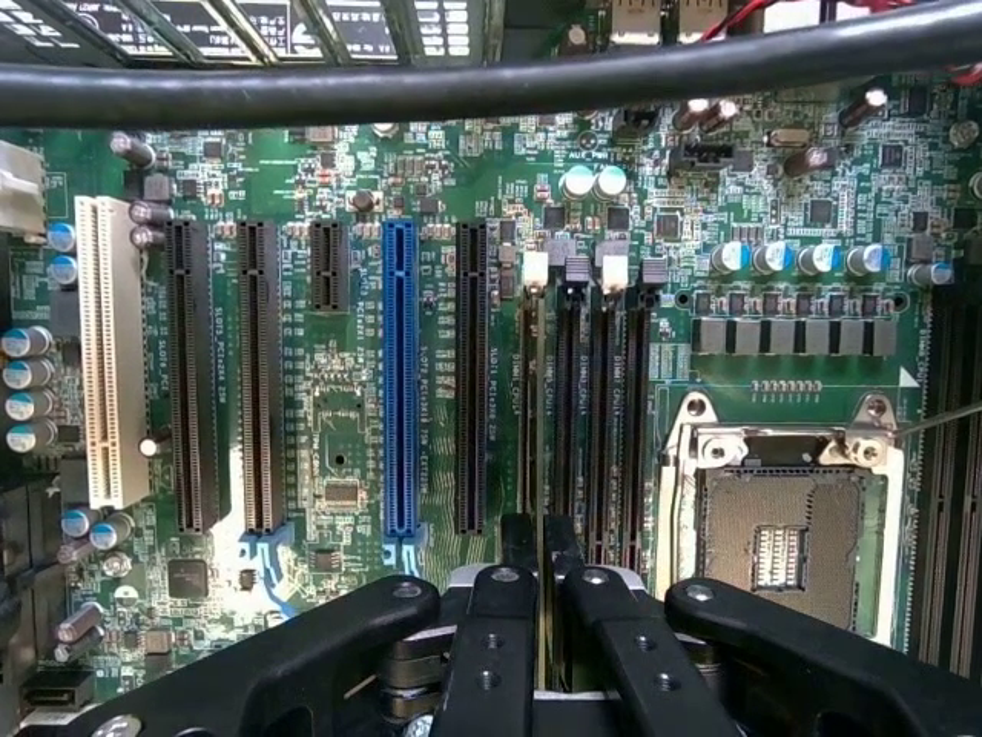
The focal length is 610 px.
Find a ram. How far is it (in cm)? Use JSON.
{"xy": [530, 401], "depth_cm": 18.1}
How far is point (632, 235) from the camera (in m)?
0.179
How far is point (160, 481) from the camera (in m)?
0.183
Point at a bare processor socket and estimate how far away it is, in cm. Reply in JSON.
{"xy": [783, 528], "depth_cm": 18.6}
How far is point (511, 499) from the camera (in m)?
0.185
